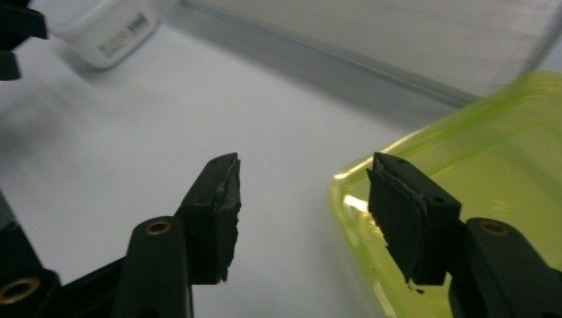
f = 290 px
Straight-line distance, the white lidded container @ (109, 31) to the yellow-green container @ (477, 153): 38.3 cm.
Straight-line distance, point (444, 202) to point (39, 20): 34.9 cm.
Straight-line distance, point (375, 194) to point (105, 183): 26.9 cm.
Straight-line distance, point (457, 184) to point (329, 285): 11.1 cm.
The yellow-green container @ (477, 153) appears at a camera distance of 20.0 cm.
Looking through the camera, point (39, 20) is about 26.0 cm away.
